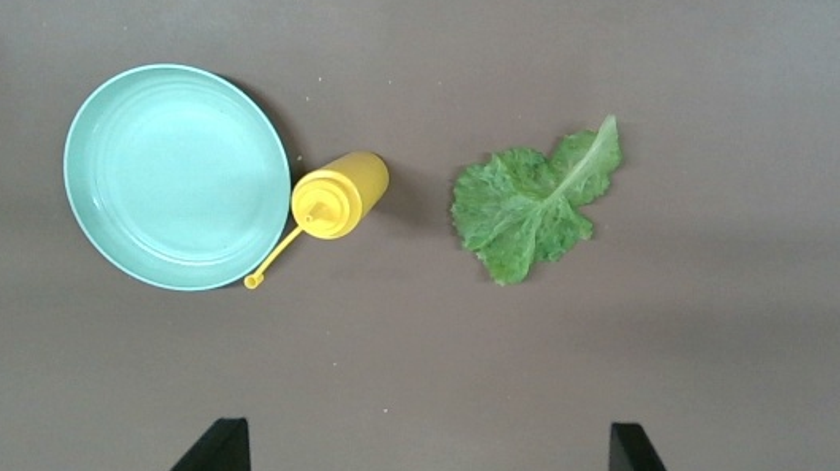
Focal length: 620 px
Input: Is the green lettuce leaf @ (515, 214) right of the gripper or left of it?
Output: right
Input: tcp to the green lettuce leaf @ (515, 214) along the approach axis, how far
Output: 14.8 in
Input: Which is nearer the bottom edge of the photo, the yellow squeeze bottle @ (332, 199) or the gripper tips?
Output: the gripper tips
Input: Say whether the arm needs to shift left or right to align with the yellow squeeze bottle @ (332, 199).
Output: left
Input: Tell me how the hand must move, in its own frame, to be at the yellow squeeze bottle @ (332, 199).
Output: left: 3.1 in, up: 1.6 in, forward: 9.6 in
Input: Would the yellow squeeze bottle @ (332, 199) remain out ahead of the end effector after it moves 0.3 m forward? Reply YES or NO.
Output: NO
